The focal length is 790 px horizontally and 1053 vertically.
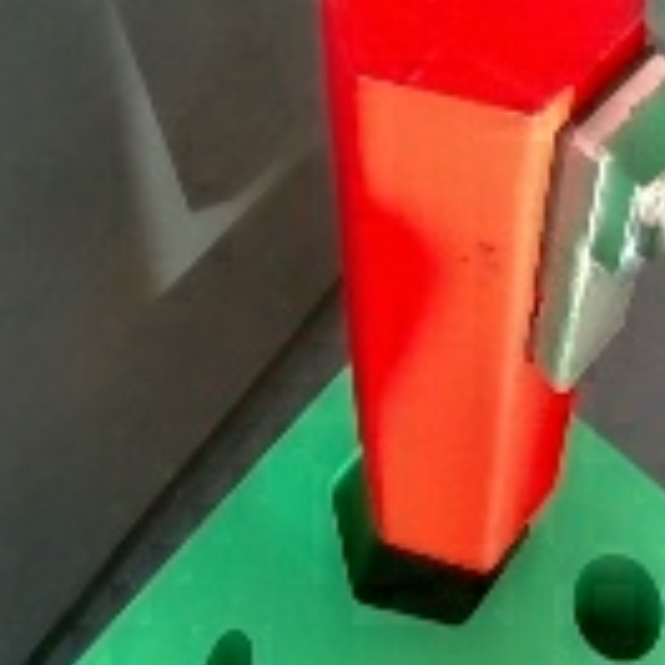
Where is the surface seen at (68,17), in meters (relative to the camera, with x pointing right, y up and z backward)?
(-0.086, 0.078, -0.274)

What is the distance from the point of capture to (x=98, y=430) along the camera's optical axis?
0.876 ft

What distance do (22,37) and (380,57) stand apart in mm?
187

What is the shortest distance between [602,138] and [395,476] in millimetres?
72

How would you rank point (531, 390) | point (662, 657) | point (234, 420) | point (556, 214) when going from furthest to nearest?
1. point (234, 420)
2. point (662, 657)
3. point (531, 390)
4. point (556, 214)

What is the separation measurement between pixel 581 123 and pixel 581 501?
0.11m

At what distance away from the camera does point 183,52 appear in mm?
292

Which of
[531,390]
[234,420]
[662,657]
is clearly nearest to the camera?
[531,390]

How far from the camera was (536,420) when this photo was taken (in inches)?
5.96

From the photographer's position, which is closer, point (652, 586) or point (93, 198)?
point (652, 586)

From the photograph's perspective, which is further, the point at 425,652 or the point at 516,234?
the point at 425,652

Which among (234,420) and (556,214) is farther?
(234,420)

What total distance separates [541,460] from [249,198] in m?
0.17

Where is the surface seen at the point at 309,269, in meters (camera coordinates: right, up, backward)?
(-0.008, 0.018, -0.309)

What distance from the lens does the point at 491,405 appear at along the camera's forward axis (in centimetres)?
14.2

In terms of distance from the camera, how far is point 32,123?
0.27 metres

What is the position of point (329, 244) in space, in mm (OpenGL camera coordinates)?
(0, 26, -314)

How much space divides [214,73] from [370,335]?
0.570 feet

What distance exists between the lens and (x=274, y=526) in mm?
213

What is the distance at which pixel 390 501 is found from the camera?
166mm

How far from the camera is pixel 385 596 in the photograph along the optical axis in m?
0.24

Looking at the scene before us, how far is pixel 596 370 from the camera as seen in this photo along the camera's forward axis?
0.934 ft

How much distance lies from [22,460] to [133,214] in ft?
0.23
